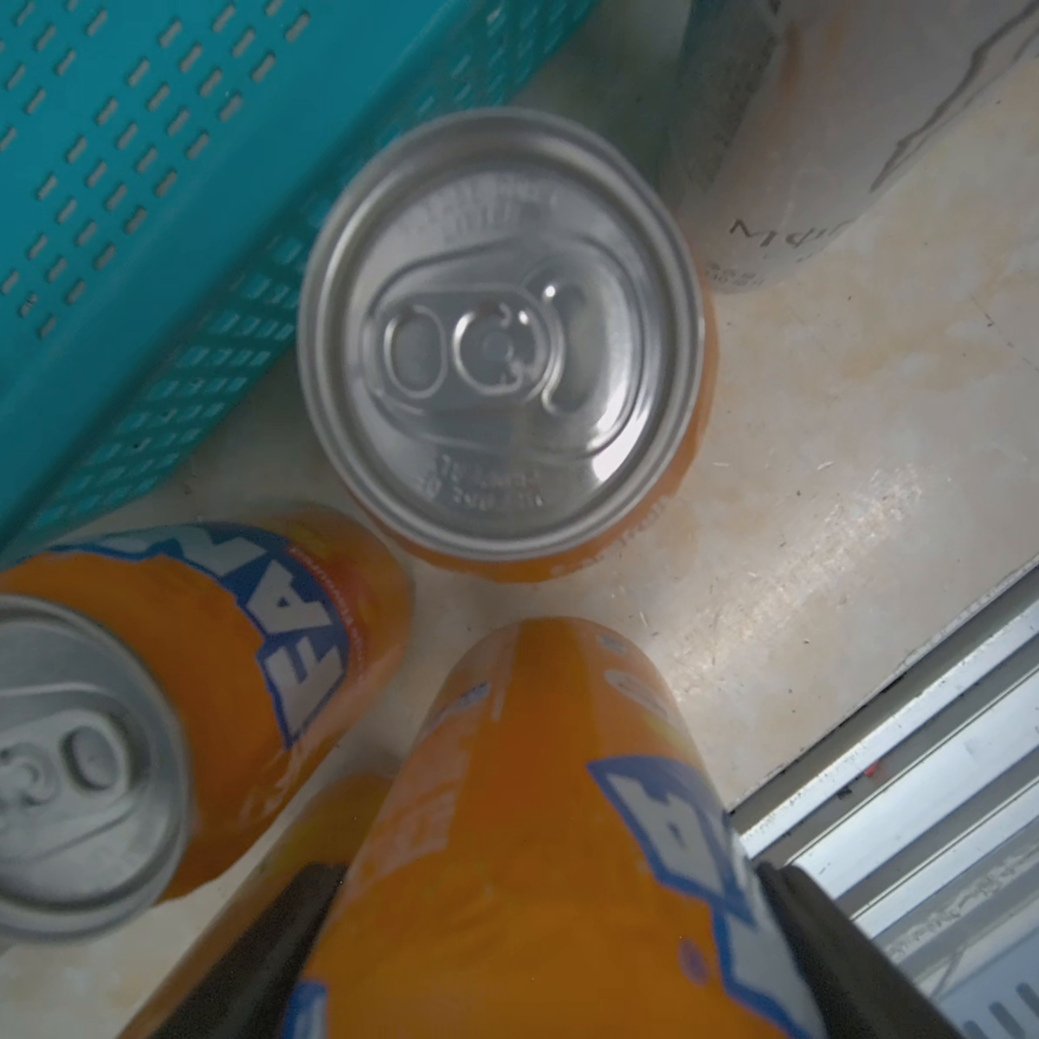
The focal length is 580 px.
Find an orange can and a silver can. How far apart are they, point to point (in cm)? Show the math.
Orange can: at (100, 716), depth ≈ 8.4 cm
Silver can: at (20, 763), depth ≈ 8.6 cm
Offset in the image plane ≈ 1.5 cm
Depth offset = 8.6 - 8.4 = 0.2 cm
Distance = √(offset in the image plane² + depth offset²) = √(1.5² + 0.2²) = 1.5 cm
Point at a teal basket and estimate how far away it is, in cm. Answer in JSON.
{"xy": [8, 203], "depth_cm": 18.5}
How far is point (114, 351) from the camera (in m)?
0.086
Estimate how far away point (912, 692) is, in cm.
19.4
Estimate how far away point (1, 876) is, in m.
0.090
